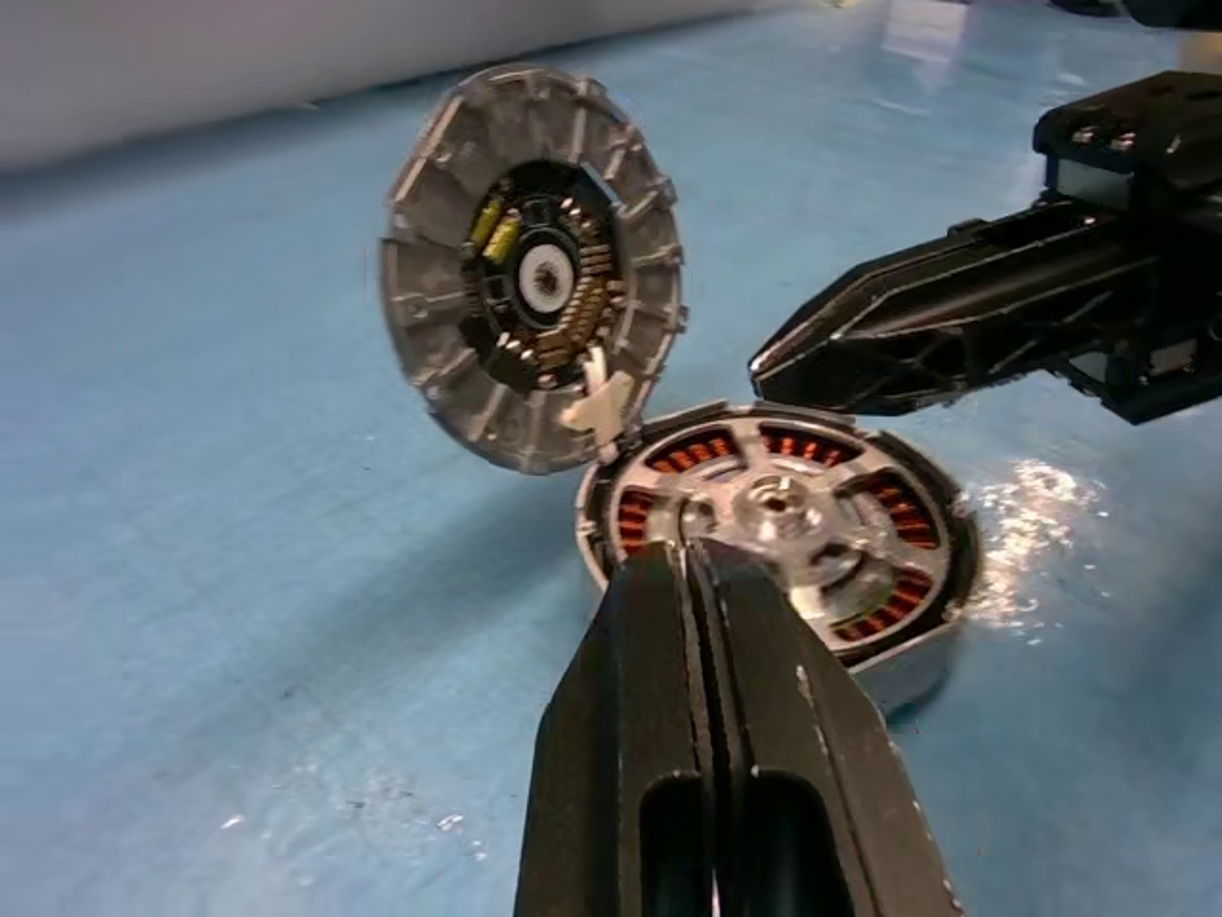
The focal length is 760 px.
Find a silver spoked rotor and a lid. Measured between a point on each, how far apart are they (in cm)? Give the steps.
Silver spoked rotor: at (779, 512), depth: about 17.8 cm
Lid: at (531, 268), depth: about 16.8 cm
Gap across the image: about 8.0 cm
Depth gap = 17.8 - 16.8 = 1.0 cm
Total distance = sqrt(gap across the image^2 + depth gap^2) = sqrt(8.0^2 + 1.0^2) = 8.1 cm
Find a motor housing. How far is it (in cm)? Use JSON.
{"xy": [898, 640], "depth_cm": 15.3}
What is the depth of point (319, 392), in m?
0.26
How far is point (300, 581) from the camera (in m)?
0.20
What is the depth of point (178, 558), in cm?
20.5
